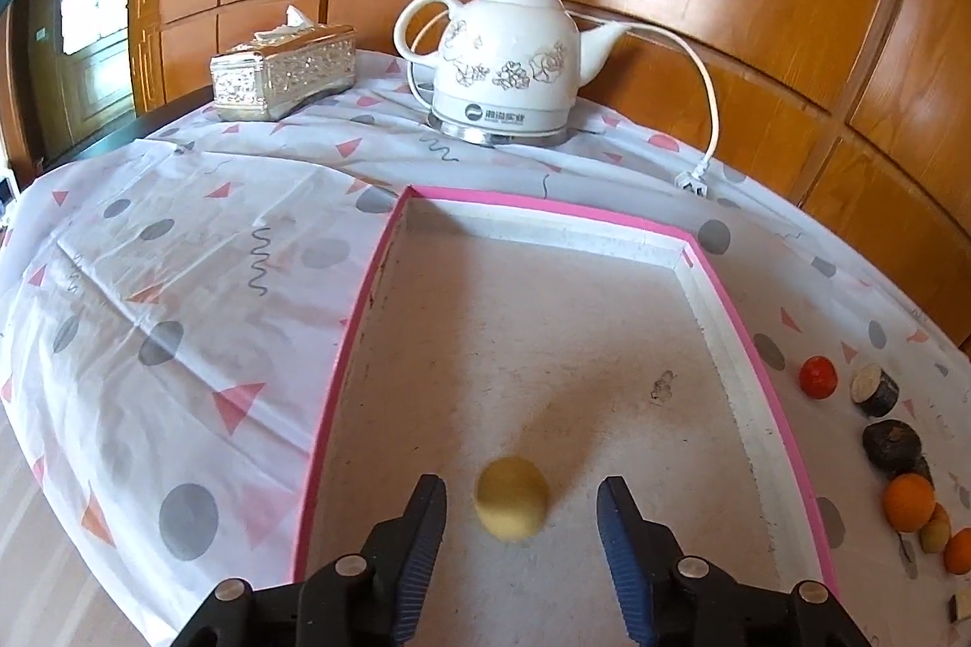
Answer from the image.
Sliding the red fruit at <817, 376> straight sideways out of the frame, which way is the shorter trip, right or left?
right
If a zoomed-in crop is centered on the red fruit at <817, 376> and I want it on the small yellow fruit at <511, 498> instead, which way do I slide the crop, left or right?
left
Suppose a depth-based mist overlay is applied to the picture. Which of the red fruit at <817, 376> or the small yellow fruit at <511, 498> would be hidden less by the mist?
the small yellow fruit
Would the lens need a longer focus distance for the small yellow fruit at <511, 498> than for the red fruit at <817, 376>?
no
